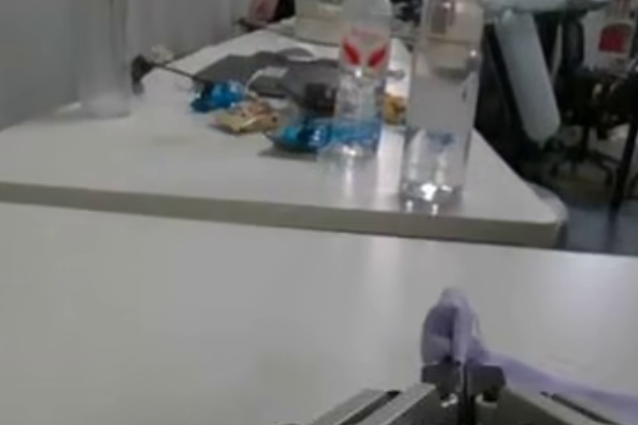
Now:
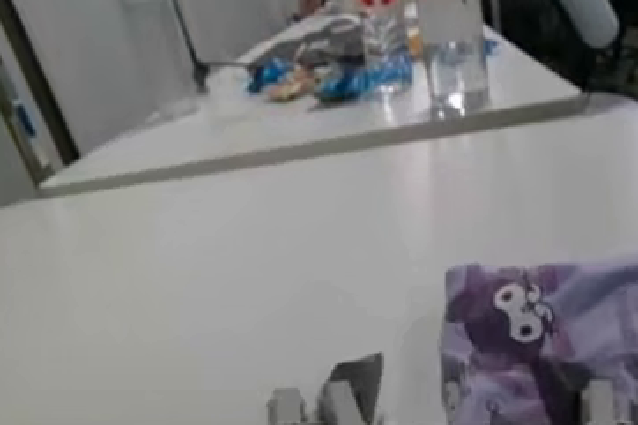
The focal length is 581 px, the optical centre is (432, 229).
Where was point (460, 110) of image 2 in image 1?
[432, 205]
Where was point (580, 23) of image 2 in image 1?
[525, 114]
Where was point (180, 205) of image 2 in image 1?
[97, 248]
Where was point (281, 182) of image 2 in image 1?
[226, 247]
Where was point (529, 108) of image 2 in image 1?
[502, 224]
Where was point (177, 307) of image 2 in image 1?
[77, 414]
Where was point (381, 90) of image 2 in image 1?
[343, 151]
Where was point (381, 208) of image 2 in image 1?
[346, 317]
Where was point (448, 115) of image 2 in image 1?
[418, 208]
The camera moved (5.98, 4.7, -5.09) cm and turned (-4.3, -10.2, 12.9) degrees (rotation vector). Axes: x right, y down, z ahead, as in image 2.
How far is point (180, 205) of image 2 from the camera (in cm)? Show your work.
Same point in image 1: (97, 248)
Lens distortion: small
Without the rotation = (97, 248) rotated by (4.3, 10.2, -12.9) degrees = (230, 262)
Shift in y = 262 - 205 = 57 px
Pixels from centre = 262 - 229 = 33 px
Depth = (focal length * move down - pixels from centre * move ahead) / shift = (581 * 4.7 - 33 * (-5.09)) / 57 = (2730.7 - (-167.97)) / 57 = 2898.67 / 57 = 50.9 cm
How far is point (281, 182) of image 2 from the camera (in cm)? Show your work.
Same point in image 1: (226, 247)
Lens distortion: small
Without the rotation = (226, 247) rotated by (4.3, 10.2, -12.9) degrees = (340, 236)
Shift in x = 340 - 281 = 59 px
Pixels from centre = 340 - 432 = -92 px
Depth = (focal length * move right - pixels from centre * move ahead) / shift = (581 * 5.98 - (-92) * (-5.09)) / 59 = (3474.38 - 468.28) / 59 = 3006.1 / 59 = 51.0 cm
